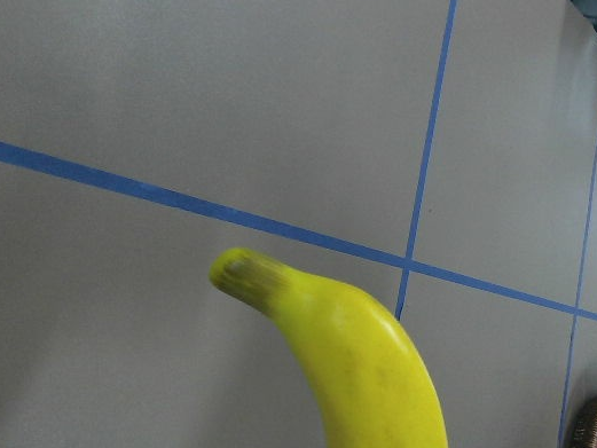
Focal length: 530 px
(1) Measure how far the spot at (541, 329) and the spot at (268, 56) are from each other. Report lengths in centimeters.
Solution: Around 52.0 cm.
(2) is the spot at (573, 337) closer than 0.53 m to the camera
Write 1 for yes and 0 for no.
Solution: 0
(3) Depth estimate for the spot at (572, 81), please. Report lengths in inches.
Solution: Around 28.1 in.
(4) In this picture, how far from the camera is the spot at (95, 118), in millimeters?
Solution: Around 306 mm.
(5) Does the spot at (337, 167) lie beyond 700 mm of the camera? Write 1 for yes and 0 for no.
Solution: 0
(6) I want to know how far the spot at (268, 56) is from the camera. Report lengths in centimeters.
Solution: Around 38.3 cm.
